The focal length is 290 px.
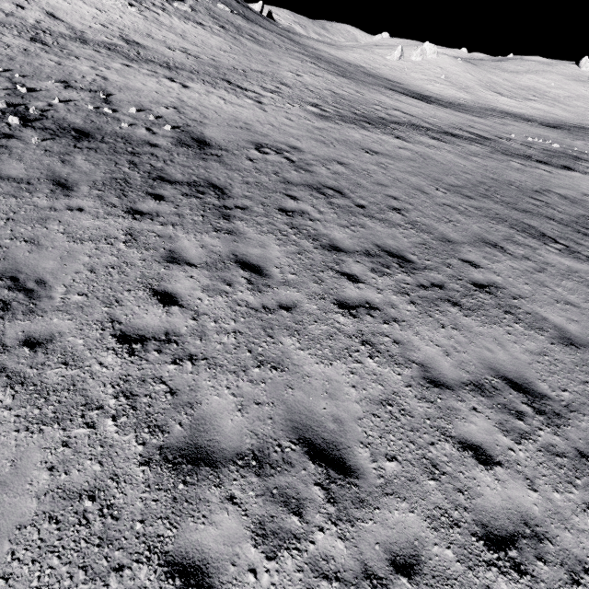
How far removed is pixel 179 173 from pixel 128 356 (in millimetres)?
7112

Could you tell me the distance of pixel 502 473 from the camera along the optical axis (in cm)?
429

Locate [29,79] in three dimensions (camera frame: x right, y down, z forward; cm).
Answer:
(-1251, -1016, 1393)

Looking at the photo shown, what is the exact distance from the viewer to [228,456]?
151 inches

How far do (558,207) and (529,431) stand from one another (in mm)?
13822

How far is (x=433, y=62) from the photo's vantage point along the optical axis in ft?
194

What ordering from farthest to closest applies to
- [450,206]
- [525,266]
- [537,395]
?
[450,206] → [525,266] → [537,395]

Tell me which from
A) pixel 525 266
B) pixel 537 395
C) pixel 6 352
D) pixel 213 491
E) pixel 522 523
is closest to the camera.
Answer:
pixel 213 491

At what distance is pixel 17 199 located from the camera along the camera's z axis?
7.06 metres

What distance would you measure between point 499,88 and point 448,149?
58.3 m

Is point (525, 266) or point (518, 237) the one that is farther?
point (518, 237)

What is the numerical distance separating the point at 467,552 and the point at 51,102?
61.6 ft

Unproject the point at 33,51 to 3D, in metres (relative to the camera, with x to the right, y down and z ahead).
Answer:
(-15.24, -14.22, 17.20)

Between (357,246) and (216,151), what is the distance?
7.30 meters

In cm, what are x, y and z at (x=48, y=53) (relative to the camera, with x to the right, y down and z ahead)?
(-1456, -1424, 1742)

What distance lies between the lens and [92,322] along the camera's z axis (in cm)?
495

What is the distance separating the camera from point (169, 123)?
42.9 feet

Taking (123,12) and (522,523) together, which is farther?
(123,12)

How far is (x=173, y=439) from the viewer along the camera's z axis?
386 centimetres

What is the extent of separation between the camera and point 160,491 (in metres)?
3.44

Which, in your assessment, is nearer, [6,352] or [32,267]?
[6,352]

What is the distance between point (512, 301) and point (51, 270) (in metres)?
10.4

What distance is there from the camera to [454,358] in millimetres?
5770
